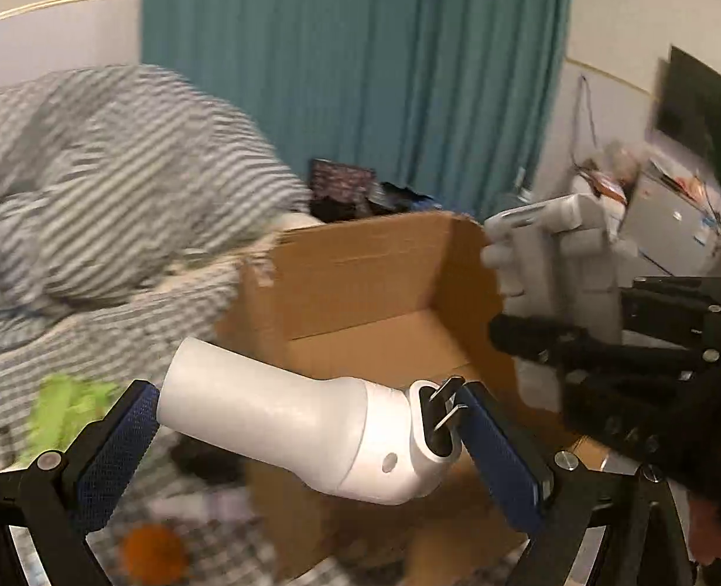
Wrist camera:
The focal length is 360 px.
<question>Give me the depth of the cardboard box at <368, 257>. Measure in centimetres. Format: JSON</question>
<answer>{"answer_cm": 39.5}</answer>
<question>depth from camera for pixel <243, 578>
Measure in centimetres. Format: JSON</question>
<answer>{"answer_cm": 21.9}</answer>
<question>How far are the cardboard box at <368, 257> and pixel <108, 542> from each other, in centimetres? Format: JSON</question>
<answer>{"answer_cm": 39.5}</answer>
<question>Less than 20cm between the lens and pixel <525, 284>? Format: JSON</question>
<answer>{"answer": true}</answer>
<question>How far from pixel <427, 62> is pixel <525, 284>, in centimetres? Format: JSON</question>
<answer>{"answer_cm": 225.2}</answer>
<question>At what distance from the camera does pixel <205, 367> appear, in centimetres? Format: JSON</question>
<answer>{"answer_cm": 9.8}</answer>
